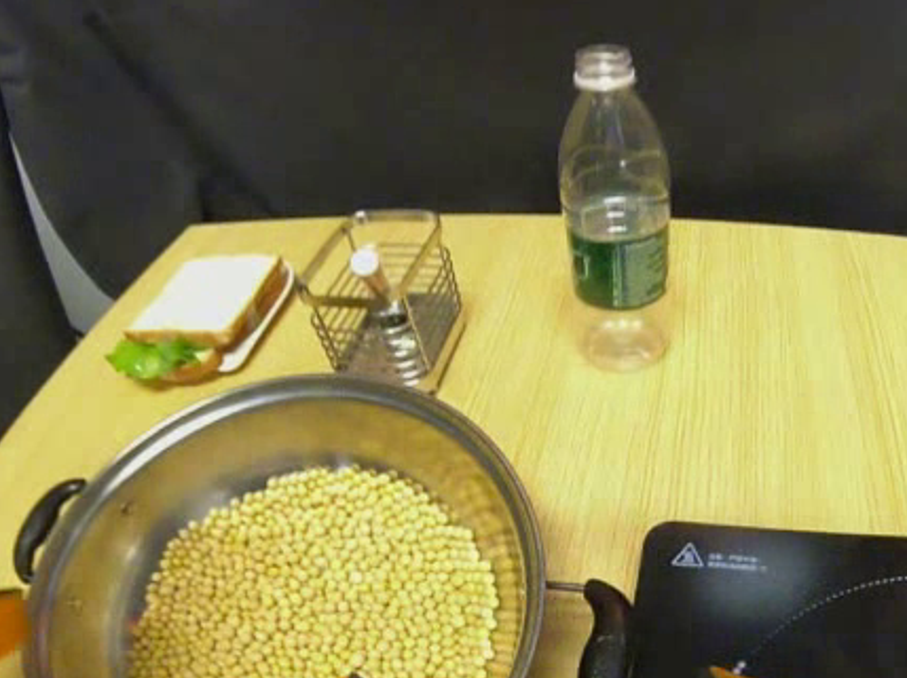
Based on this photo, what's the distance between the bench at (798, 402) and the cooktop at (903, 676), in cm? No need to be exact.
~21 cm
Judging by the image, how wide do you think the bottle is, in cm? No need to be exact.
~6 cm
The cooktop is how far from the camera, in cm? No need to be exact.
~24 cm
